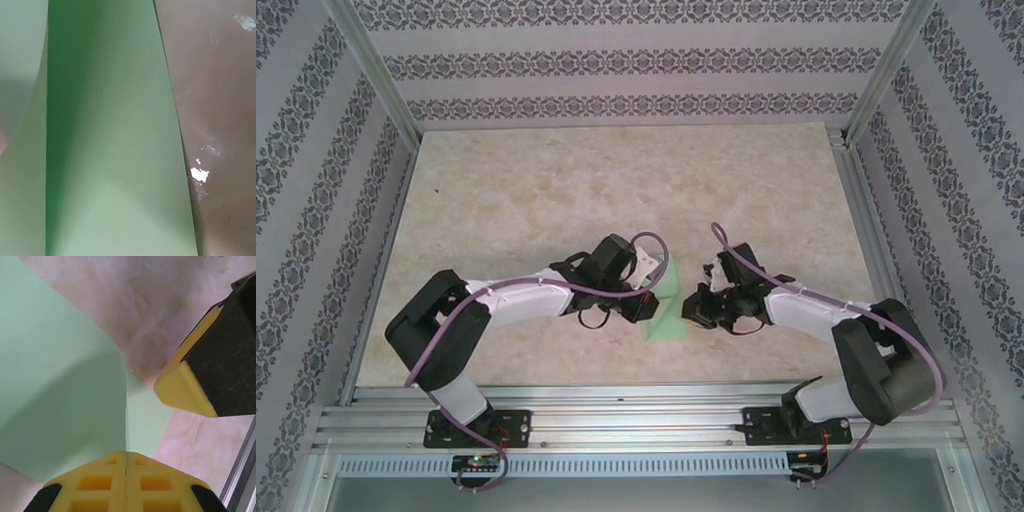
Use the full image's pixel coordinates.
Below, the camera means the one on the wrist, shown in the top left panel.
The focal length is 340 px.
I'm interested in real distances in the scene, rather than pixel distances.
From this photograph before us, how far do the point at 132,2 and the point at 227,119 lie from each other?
0.04 metres

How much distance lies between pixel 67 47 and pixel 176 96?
0.04 m

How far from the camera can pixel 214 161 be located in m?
0.09

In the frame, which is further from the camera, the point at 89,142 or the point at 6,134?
the point at 6,134

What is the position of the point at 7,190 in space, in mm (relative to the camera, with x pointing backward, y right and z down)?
(-110, -41, 21)

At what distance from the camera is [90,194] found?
0.13 m

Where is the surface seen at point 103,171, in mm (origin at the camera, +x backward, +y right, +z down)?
(-118, -9, 15)

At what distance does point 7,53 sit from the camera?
136 mm

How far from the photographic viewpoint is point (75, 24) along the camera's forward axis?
106 mm

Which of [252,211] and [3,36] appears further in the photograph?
[3,36]

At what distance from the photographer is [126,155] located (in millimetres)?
108

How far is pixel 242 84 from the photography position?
79mm

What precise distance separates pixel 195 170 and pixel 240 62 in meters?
0.03

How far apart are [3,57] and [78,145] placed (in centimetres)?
5.1

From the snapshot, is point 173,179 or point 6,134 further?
point 6,134

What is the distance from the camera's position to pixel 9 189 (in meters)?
0.11

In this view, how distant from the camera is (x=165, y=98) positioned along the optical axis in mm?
92

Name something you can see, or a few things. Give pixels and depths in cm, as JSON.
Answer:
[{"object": "sheet", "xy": [101, 114], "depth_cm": 11.0}]
